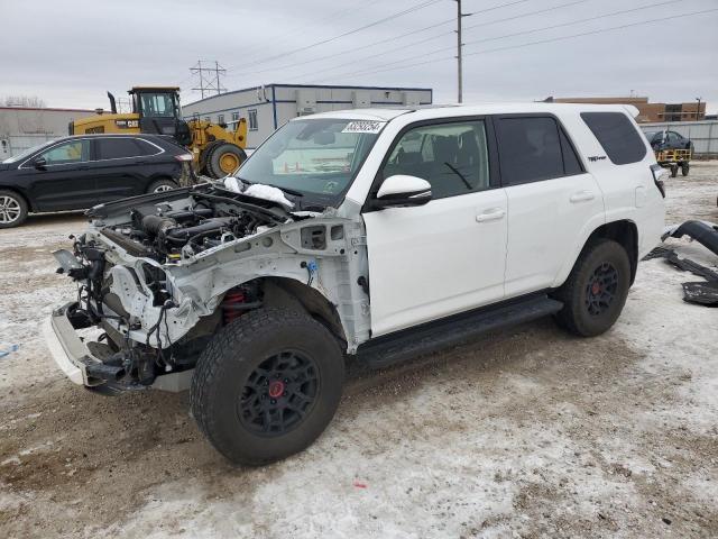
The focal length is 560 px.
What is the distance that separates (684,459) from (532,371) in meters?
1.30

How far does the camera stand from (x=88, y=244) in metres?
3.78

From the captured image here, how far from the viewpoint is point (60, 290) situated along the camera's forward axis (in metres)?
6.46

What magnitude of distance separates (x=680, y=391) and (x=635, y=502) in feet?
4.80

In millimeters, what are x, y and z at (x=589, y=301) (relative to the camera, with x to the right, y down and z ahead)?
(1957, 271, 4777)

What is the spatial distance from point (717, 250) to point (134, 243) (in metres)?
6.55

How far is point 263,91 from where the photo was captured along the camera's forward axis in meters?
40.1

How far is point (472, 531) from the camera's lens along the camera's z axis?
2.65 meters

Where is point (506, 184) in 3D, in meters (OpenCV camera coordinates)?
(1.05, -0.60, 3.99)

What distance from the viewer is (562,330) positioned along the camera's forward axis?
197 inches

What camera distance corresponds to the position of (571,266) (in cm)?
454

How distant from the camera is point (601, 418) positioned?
3.63 metres

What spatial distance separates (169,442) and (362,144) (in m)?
2.22

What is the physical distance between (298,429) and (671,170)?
20.6 m

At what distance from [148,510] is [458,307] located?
2234mm

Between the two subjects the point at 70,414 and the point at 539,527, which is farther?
the point at 70,414

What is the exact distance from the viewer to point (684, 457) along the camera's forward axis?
3193 millimetres

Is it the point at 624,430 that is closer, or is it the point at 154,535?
the point at 154,535

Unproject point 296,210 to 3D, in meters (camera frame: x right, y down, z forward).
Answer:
(-0.37, -0.35, 3.38)

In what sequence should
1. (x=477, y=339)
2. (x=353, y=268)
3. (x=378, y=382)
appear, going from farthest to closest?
1. (x=477, y=339)
2. (x=378, y=382)
3. (x=353, y=268)

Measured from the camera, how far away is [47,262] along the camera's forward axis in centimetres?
785

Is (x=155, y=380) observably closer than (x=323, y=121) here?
Yes

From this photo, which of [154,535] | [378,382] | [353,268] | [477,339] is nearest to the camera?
[154,535]
